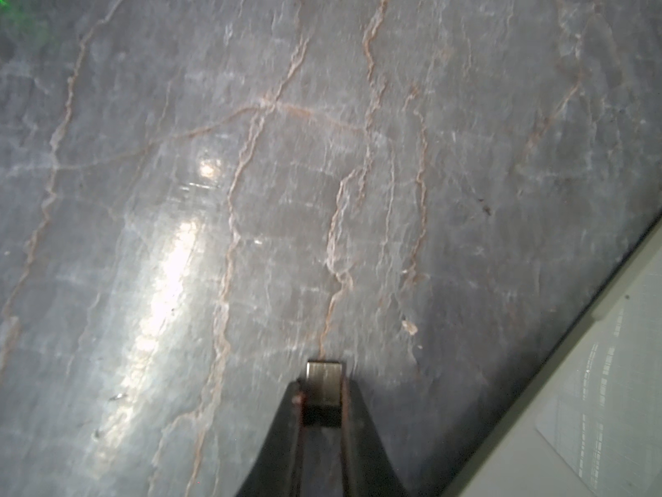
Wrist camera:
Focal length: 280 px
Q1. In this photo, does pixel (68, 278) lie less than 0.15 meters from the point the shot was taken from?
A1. Yes.

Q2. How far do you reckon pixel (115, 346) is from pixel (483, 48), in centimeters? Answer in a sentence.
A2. The estimated distance from pixel (483, 48) to pixel (115, 346) is 17.1 centimeters.

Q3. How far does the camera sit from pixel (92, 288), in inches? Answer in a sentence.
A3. The camera sees pixel (92, 288) at a depth of 3.6 inches.

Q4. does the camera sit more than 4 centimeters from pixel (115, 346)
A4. Yes.

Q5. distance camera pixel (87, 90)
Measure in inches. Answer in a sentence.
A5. Looking through the camera, pixel (87, 90) is about 3.8 inches away.

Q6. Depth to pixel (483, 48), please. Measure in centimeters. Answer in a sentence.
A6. Along the camera's viewing axis, pixel (483, 48) is 11.3 centimeters out.

